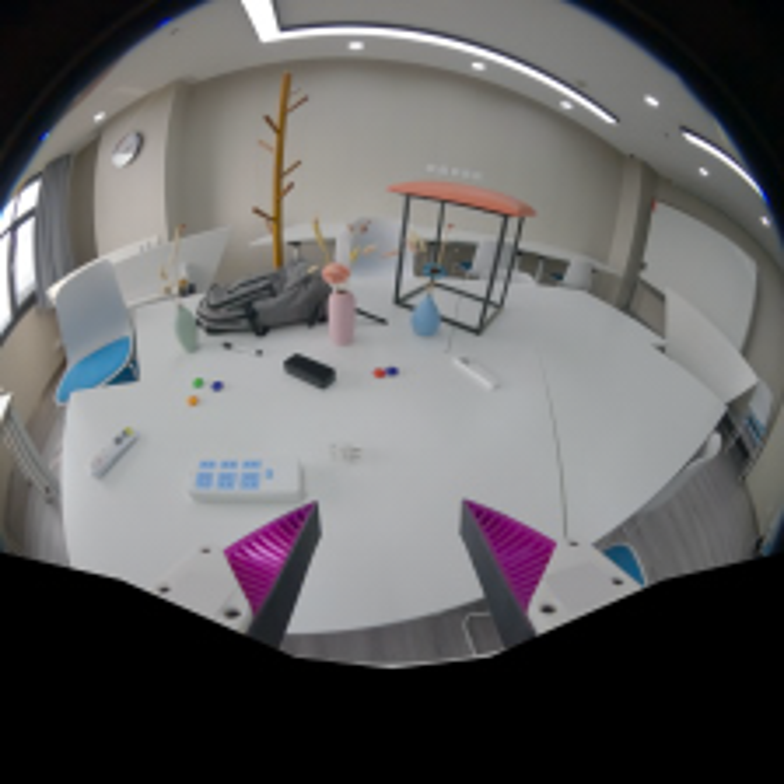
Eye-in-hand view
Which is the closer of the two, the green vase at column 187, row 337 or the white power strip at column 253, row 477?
white power strip
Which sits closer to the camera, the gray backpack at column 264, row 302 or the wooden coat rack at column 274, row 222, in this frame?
gray backpack
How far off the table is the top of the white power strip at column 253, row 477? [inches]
1.3
